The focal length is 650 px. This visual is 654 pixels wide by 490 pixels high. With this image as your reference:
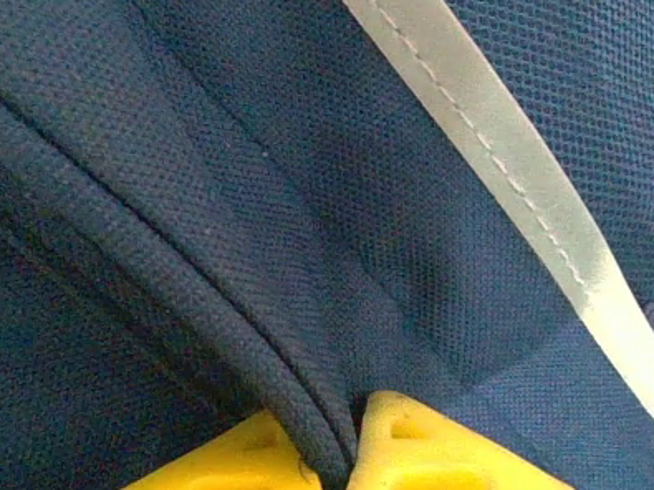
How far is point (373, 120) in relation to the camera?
3.70 inches

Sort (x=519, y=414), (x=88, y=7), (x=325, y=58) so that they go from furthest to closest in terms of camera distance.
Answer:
(x=519, y=414) > (x=325, y=58) > (x=88, y=7)

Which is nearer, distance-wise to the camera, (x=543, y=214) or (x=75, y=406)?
(x=75, y=406)

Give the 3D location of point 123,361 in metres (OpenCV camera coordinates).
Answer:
(-0.025, 0.014, 0.081)

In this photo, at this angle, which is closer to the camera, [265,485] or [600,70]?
[265,485]

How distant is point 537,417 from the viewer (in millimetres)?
118

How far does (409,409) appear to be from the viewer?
8.8 cm

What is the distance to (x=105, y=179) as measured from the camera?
0.065m

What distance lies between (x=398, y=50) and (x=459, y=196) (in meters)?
0.025

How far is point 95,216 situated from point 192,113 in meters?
0.023

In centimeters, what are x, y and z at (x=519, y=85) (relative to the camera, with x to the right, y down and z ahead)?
(3.0, -2.5, 9.9)

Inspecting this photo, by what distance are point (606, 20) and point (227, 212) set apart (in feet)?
0.248

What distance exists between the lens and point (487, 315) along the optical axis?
10.8 cm

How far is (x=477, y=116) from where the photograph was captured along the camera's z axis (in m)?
0.098

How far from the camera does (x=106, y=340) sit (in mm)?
80

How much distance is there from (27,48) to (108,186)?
15 millimetres

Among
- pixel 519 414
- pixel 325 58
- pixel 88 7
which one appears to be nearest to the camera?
pixel 88 7

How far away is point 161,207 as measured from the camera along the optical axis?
0.222 ft

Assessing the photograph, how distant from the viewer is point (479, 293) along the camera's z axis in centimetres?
10.6

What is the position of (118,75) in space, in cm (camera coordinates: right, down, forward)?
(-2.2, -1.8, 6.8)

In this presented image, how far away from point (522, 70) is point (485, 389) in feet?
0.175

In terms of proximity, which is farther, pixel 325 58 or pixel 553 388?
pixel 553 388

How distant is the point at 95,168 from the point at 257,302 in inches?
0.86
